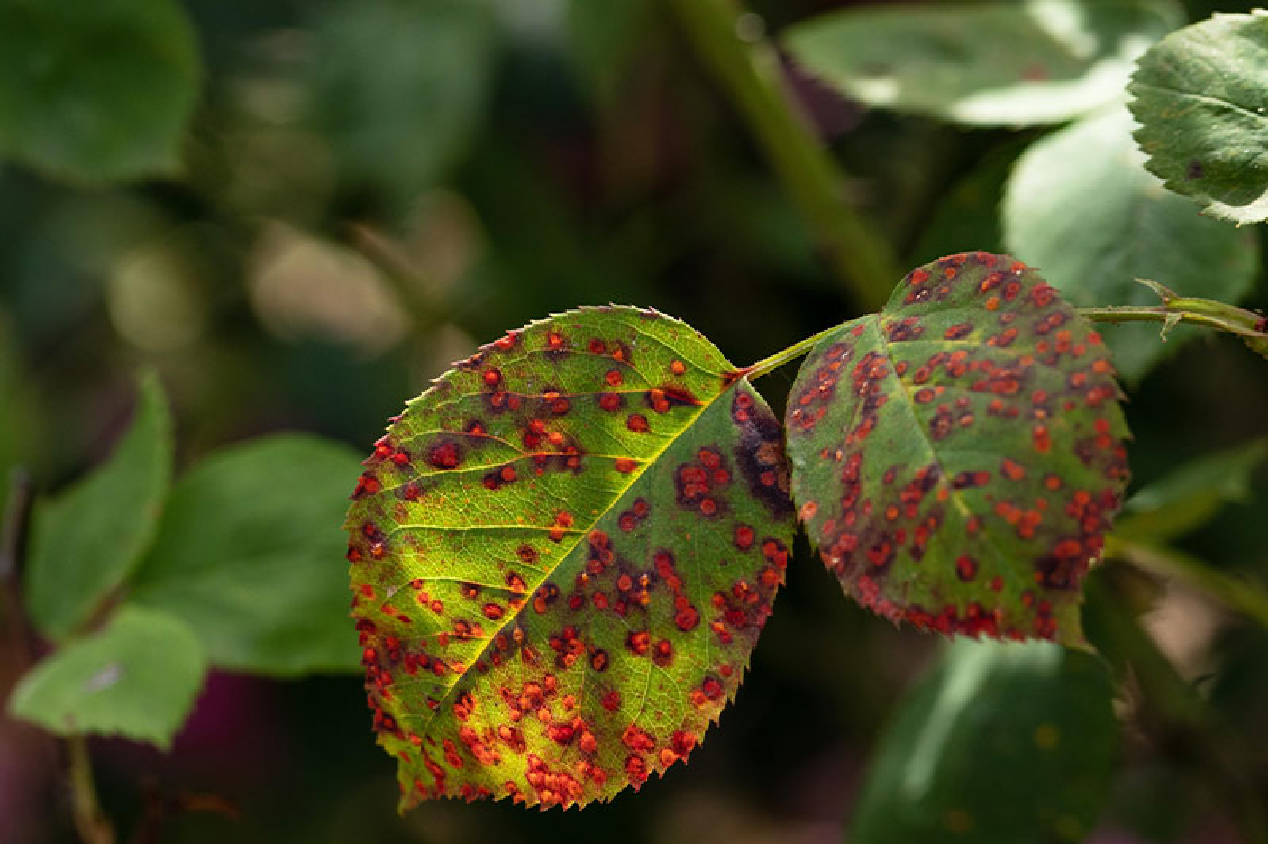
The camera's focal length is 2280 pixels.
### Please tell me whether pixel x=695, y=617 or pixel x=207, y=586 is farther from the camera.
Pixel x=207, y=586

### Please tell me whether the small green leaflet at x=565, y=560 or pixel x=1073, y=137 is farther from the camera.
Pixel x=1073, y=137

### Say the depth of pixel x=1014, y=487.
0.177 m

